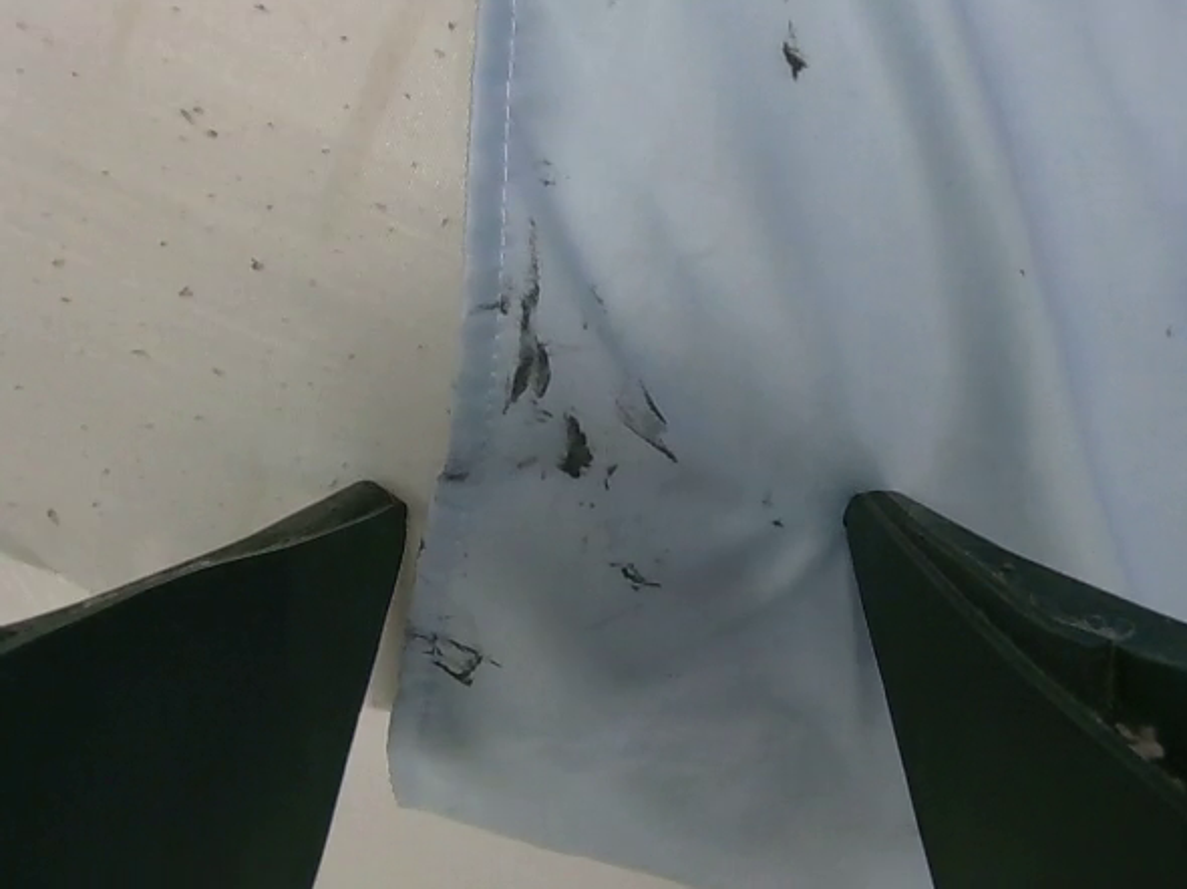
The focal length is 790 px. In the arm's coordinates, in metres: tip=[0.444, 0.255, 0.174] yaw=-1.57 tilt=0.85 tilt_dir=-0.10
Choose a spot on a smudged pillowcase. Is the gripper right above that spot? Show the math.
Smudged pillowcase: pixel (906, 206)
Spot straight below the gripper: (625, 499)
Gap right in the picture ≈ 0.043 m
Gap up in the picture ≈ 0.051 m
Picture right, in the arm's axes = (cos(yaw), sin(yaw)) = (cos(-1.57), sin(-1.57)) = (0.001, -1.000)
Picture up, in the arm's axes = (-sin(yaw), cos(yaw)) = (1.000, 0.001)
Move = gap right × picture right + gap up × picture up = 0.043 × (0.001, -1.000) + 0.051 × (1.000, 0.001) = (0.051, -0.043) m
Goal = tip + move = (0.444, 0.255) + (0.051, -0.043) = (0.495, 0.212) m
Length of the move = √(0.051² + (-0.043)²) = 0.067 m
Lined up (within 0.02 m)? 0.067 ≥ 0.02, so no
